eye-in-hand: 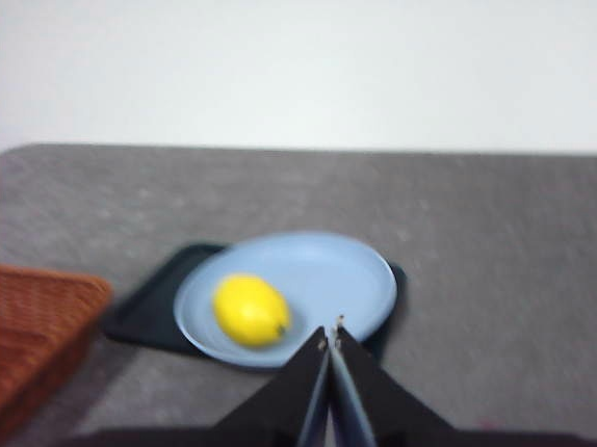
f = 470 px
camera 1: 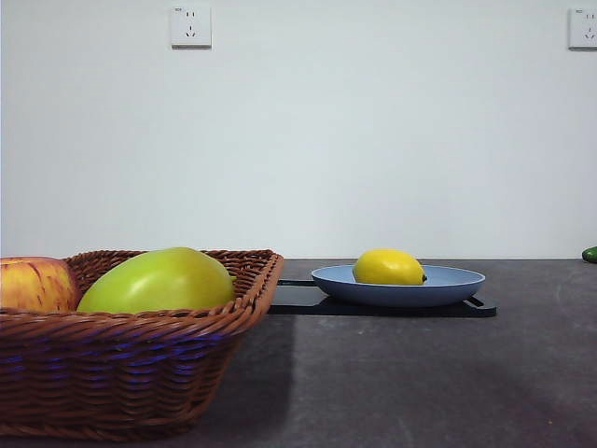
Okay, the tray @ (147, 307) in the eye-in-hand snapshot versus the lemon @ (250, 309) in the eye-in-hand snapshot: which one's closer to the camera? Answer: The lemon.
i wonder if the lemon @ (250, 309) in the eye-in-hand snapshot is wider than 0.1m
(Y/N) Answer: N.
